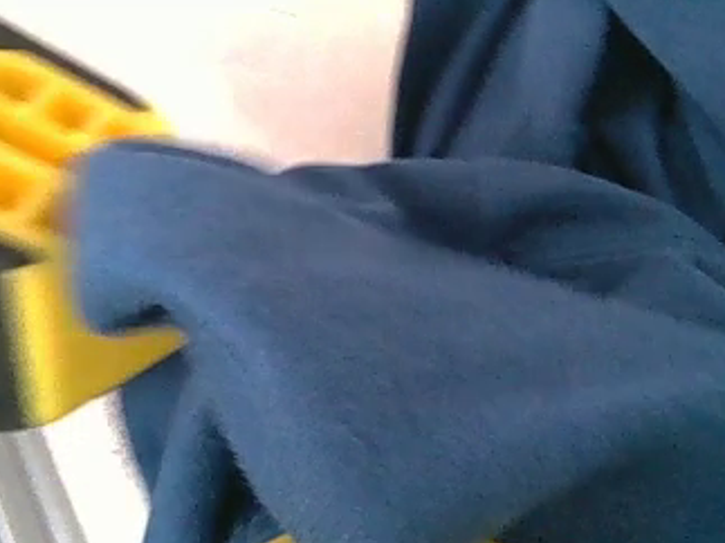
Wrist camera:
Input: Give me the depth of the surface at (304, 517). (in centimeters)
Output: The depth is 7.6 centimeters.
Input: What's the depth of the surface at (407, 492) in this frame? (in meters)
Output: About 0.074 meters from the camera.
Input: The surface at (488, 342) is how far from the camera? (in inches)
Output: Roughly 3.6 inches.
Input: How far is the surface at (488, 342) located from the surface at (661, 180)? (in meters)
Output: That's roughly 0.104 meters.
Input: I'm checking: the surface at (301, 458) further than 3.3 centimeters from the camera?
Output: yep
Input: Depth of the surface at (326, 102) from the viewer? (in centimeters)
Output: The surface at (326, 102) sits about 29.4 centimeters away.
